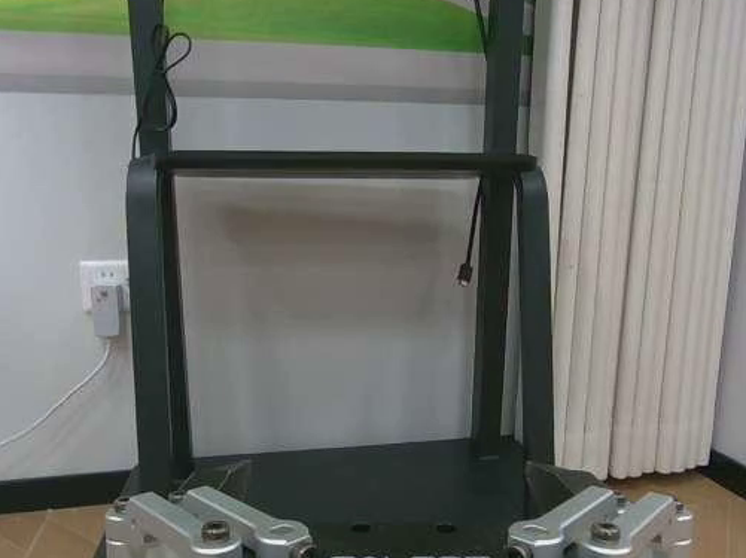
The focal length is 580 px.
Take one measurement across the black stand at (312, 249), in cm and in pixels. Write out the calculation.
Actual size ≈ 54.9 cm
Edges: (128, 249), (548, 249)
Size in pixels = 548 − 128 = 420 px
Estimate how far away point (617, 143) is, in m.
0.922
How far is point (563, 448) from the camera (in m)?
1.026
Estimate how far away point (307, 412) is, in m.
1.076
